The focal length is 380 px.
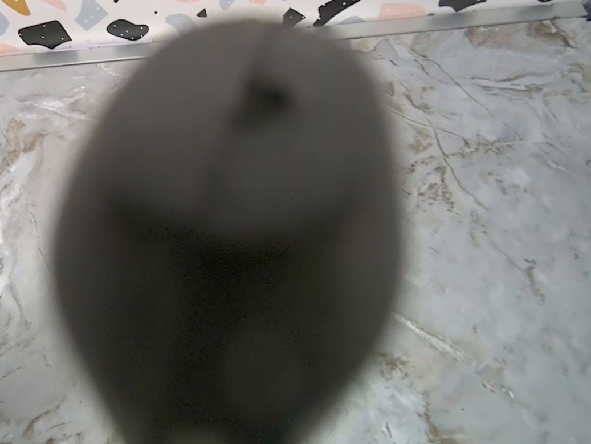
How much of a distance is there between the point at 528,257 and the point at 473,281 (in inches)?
2.16

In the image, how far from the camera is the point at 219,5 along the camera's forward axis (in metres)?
0.426

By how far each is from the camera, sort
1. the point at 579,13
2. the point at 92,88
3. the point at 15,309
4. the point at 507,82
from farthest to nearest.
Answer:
the point at 579,13, the point at 507,82, the point at 92,88, the point at 15,309

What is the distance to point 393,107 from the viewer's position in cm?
43.2

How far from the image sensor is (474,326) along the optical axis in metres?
0.365

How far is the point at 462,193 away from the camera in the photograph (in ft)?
1.342

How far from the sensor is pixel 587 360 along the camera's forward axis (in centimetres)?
37.3

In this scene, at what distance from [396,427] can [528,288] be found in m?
0.160

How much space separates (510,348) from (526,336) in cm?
1.8

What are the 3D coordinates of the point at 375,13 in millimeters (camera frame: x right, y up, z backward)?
(91, 238, -494)

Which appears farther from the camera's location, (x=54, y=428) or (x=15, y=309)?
(x=15, y=309)

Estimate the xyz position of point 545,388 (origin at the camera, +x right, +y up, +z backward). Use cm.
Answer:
(18.3, -11.8, -35.8)

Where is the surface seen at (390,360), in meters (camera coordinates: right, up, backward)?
(0.070, -0.102, -0.342)

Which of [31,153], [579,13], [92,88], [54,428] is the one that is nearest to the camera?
[54,428]

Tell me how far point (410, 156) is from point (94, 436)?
1.201 feet

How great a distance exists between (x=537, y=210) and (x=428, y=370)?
0.584 ft

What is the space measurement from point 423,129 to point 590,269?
0.570ft

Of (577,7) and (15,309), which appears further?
(577,7)

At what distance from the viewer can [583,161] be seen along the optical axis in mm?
442

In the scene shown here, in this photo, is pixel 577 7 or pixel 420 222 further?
pixel 577 7

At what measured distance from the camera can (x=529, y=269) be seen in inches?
15.44

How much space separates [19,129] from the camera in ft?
1.149

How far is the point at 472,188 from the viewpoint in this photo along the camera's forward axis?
412 millimetres
